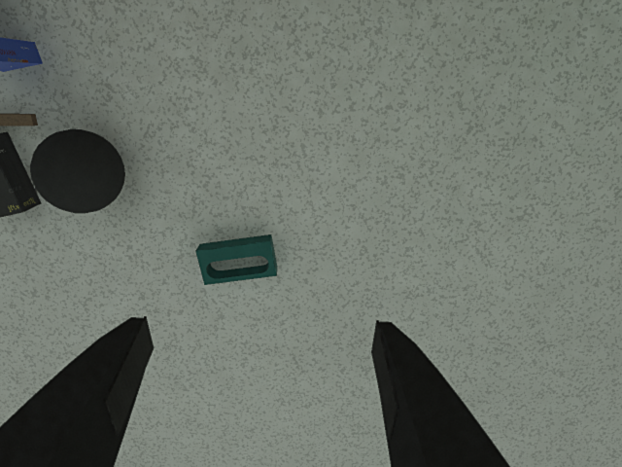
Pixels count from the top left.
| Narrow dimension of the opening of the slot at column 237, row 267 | 0.018 m |
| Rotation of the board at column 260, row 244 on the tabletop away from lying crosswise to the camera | 8 deg |
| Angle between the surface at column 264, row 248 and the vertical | 90 deg |
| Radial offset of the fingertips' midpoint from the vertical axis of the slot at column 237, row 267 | 0.100 m |
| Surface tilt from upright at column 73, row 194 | 66 deg |
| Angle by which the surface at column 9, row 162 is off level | 90 deg |
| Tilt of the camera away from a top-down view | 21 deg |
